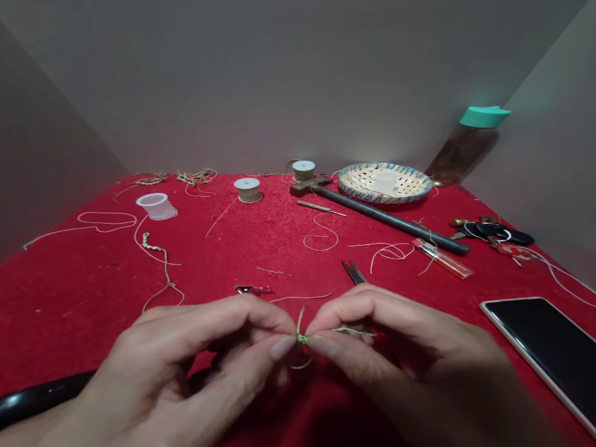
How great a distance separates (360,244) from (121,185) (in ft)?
1.816

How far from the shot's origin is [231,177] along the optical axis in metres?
0.500

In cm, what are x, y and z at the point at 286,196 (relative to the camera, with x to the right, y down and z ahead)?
(-2.5, -7.4, 43.1)

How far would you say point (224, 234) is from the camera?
33.9 centimetres

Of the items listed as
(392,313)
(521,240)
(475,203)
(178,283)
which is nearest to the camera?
(392,313)

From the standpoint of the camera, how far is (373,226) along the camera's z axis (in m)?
0.358

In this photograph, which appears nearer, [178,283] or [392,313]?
[392,313]

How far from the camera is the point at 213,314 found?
0.294 feet

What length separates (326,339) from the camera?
0.099m

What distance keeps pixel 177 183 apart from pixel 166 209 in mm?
144

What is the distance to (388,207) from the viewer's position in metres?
0.404

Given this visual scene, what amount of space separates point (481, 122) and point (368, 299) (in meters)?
0.461

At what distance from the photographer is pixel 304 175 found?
1.522 feet

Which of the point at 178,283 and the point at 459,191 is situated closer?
the point at 178,283

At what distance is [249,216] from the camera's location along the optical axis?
14.84 inches

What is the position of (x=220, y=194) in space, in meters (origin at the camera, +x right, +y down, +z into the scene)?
(-0.168, -0.084, 0.444)

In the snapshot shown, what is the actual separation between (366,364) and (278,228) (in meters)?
0.278

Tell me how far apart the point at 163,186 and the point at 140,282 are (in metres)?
0.315

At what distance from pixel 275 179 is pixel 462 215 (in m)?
0.386

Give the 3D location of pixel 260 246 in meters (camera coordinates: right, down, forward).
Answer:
(-0.059, 0.047, 0.318)

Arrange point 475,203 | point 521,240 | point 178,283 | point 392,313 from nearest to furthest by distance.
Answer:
point 392,313, point 178,283, point 521,240, point 475,203

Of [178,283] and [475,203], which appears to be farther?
[475,203]

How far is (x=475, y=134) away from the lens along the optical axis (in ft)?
1.340
